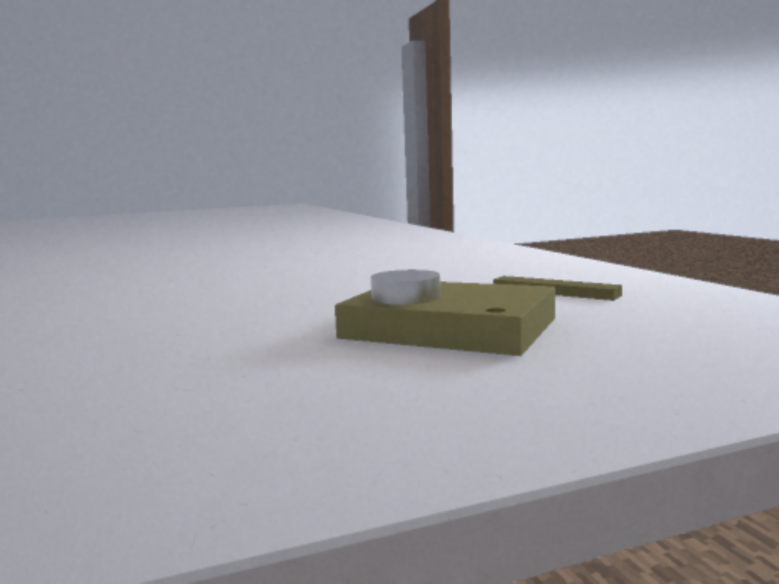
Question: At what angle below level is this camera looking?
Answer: 11°.

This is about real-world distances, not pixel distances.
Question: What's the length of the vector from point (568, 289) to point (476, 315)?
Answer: 0.156 meters.

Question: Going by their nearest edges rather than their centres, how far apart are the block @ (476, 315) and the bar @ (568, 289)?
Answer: 0.067 meters.

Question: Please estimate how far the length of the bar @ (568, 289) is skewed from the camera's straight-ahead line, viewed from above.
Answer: 52°.

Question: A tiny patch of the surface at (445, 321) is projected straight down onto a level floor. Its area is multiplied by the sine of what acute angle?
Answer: 0°.

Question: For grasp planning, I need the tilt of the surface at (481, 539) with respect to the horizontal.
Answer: 90°.

